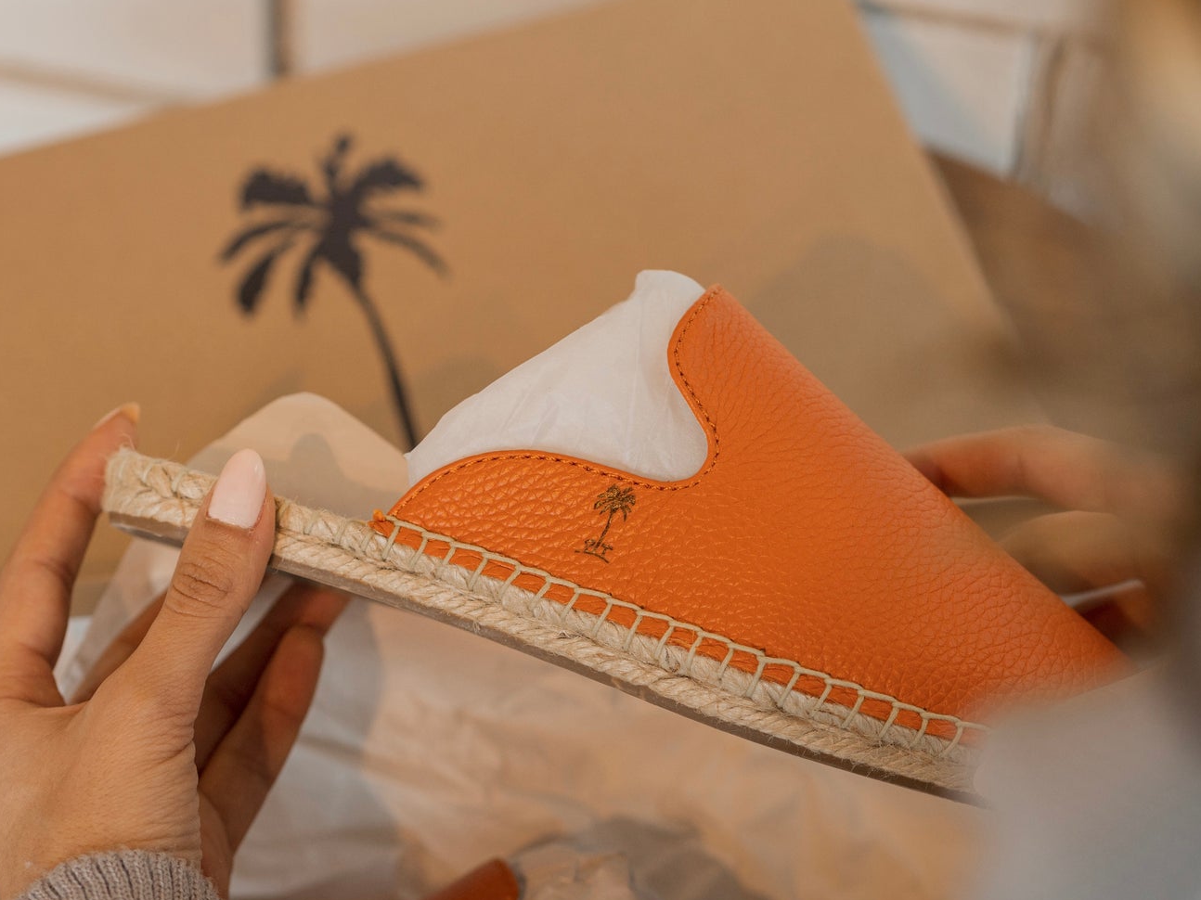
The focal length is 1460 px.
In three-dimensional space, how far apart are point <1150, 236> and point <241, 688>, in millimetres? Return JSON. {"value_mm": 324}
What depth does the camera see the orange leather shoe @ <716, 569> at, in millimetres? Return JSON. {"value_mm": 352}
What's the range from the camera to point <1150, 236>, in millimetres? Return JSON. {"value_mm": 195}
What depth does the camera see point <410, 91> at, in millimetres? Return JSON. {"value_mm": 567}
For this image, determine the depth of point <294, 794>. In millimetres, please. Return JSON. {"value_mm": 473}
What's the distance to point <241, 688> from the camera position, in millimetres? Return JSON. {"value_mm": 451}
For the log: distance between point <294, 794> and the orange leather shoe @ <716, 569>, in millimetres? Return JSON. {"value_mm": 189}
